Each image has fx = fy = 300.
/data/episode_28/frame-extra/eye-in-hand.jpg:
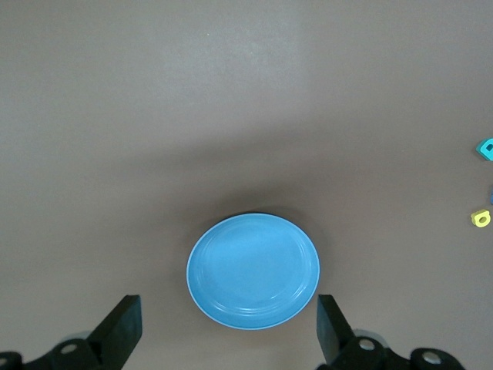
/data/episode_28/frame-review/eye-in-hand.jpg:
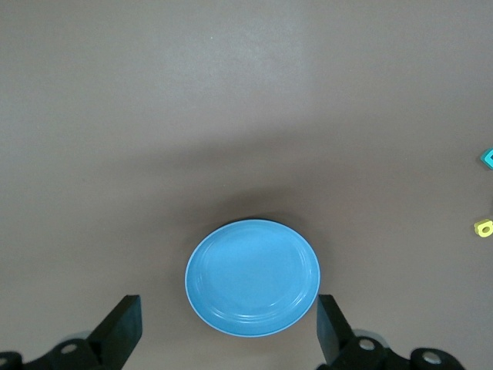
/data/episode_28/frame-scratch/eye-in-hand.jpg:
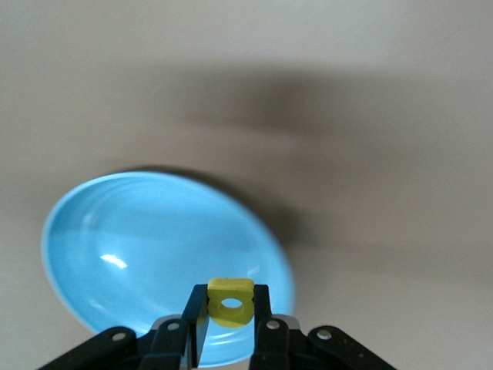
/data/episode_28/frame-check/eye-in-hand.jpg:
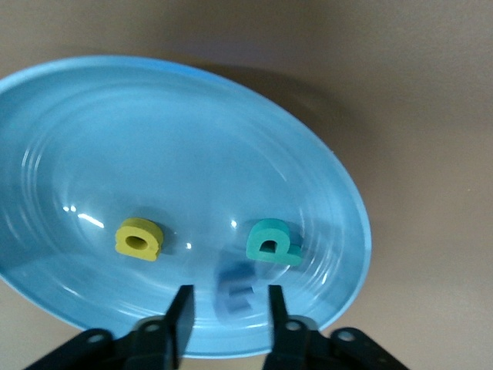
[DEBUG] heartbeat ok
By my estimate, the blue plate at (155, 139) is 0.13 metres from the camera.
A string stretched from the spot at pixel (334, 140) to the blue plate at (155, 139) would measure 0.08 metres.
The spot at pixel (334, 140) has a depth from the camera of 0.13 metres.
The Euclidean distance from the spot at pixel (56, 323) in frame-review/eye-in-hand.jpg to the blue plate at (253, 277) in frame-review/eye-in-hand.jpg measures 0.32 metres.
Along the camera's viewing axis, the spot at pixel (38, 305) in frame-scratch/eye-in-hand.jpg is 0.31 metres out.
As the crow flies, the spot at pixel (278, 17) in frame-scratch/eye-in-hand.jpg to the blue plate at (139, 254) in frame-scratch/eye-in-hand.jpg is 0.21 metres.
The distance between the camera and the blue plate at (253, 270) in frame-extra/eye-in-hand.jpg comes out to 0.46 metres.
